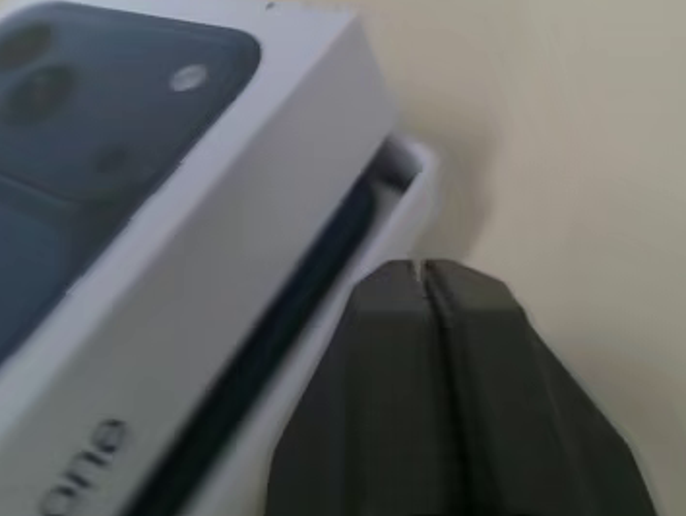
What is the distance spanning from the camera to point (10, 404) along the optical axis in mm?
89

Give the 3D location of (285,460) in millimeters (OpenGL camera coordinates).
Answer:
(-5, -17, -64)

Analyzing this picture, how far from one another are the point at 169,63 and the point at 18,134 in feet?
0.088

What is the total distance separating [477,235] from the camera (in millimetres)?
154

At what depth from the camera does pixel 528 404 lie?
2.59 inches

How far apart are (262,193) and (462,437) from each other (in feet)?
0.195

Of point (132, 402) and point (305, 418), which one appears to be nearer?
point (305, 418)

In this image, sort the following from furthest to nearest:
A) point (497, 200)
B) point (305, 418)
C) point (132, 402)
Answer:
point (497, 200)
point (132, 402)
point (305, 418)

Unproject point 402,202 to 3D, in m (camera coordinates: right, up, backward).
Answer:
(0.010, 0.010, -0.135)

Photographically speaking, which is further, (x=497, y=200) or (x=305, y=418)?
(x=497, y=200)

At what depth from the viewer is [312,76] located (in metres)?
0.120

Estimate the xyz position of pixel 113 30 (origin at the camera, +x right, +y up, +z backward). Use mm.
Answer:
(-41, 41, -135)

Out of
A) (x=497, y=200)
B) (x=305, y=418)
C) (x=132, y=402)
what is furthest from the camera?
(x=497, y=200)

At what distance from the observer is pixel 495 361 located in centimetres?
6.9

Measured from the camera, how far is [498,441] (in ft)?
0.204

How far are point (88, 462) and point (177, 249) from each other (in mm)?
29

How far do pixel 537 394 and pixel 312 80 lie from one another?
7.0 centimetres

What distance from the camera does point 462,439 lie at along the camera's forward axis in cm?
6.5

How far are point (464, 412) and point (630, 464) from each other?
14 millimetres

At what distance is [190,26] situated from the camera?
0.134 m

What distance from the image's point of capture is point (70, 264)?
0.101 metres
